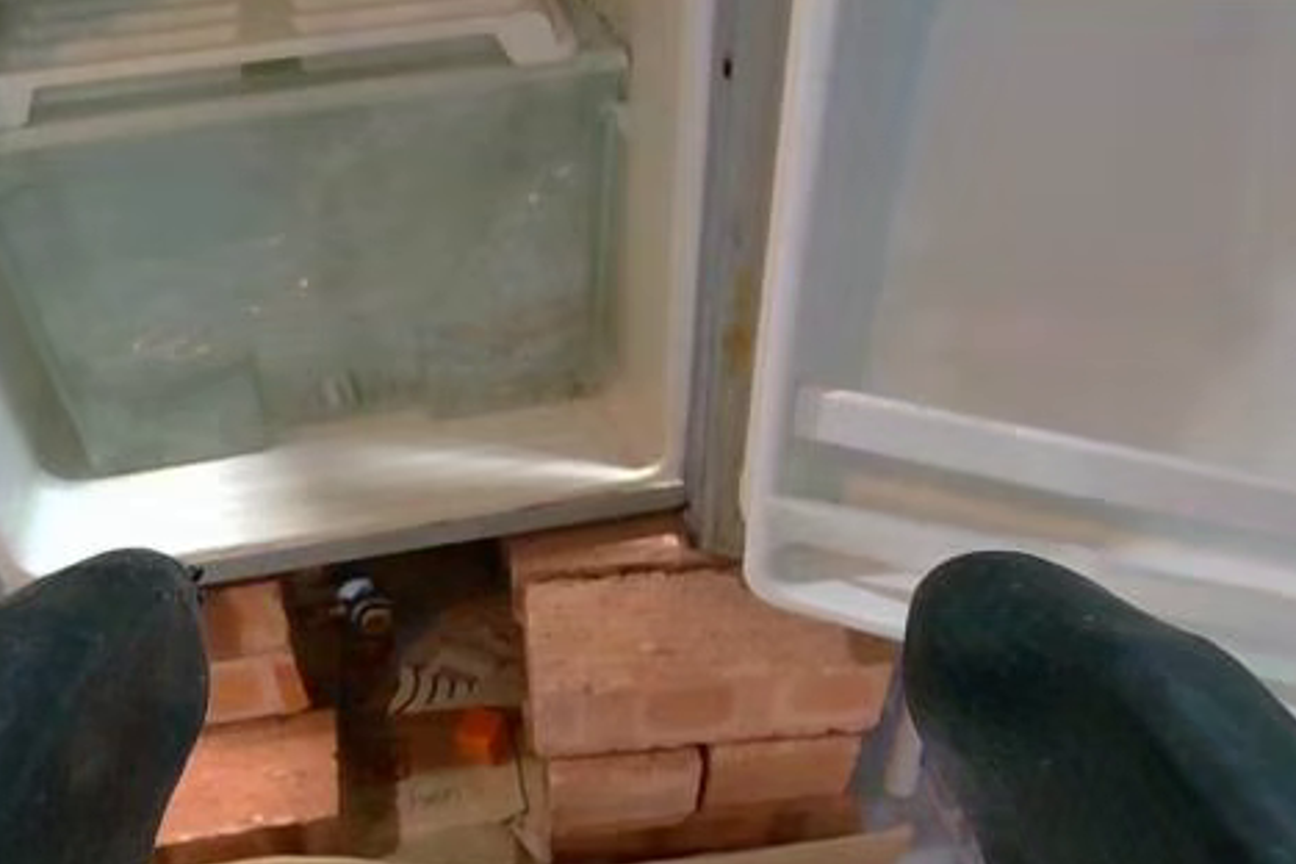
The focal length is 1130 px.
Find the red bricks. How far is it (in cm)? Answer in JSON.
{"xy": [668, 668], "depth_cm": 64.6}
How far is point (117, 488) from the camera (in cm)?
70.6
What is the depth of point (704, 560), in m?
0.69
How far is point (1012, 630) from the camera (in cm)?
8.5
